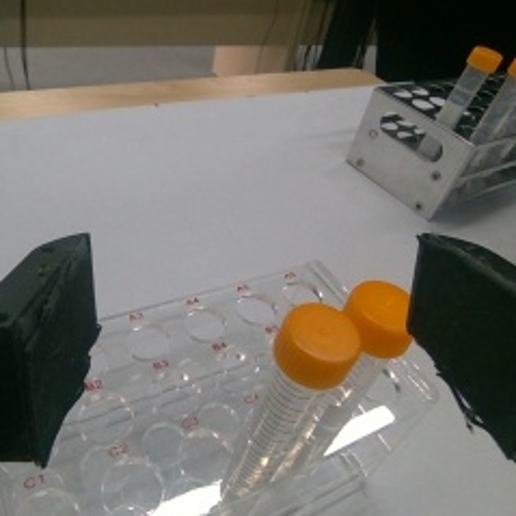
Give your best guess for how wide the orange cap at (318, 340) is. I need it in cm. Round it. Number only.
2
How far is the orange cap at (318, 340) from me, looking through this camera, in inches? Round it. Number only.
5
